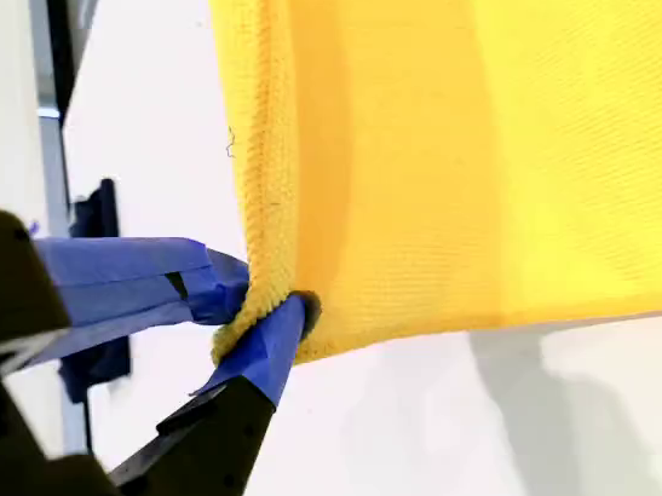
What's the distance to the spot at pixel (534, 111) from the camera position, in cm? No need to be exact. Its depth is about 18 cm.
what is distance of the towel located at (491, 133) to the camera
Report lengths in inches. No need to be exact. Maybe 7 in.
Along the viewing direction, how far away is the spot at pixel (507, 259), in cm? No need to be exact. About 18 cm.
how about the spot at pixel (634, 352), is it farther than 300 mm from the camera No
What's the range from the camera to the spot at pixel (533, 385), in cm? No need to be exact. Estimated at 20 cm.
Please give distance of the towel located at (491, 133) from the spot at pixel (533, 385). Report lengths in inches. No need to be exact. Roughly 4 in in a straight line.
